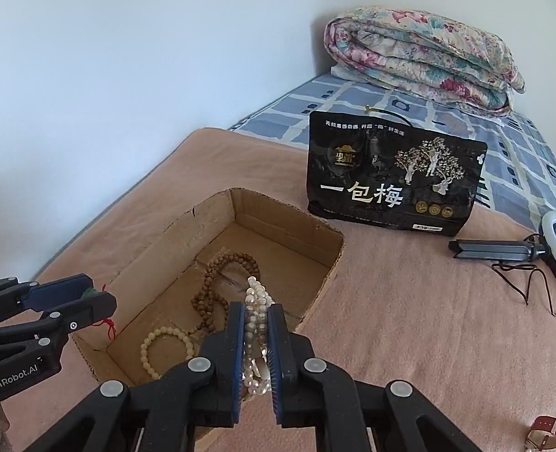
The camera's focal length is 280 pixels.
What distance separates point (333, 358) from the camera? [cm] Point (333, 358) sits about 26 cm away.
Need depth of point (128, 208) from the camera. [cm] 42 cm, roughly.
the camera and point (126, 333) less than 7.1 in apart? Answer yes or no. No
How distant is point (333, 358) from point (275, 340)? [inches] They're about 8 in apart.
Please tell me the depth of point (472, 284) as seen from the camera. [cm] Maybe 31 cm.
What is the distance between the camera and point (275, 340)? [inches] 4 in, roughly.
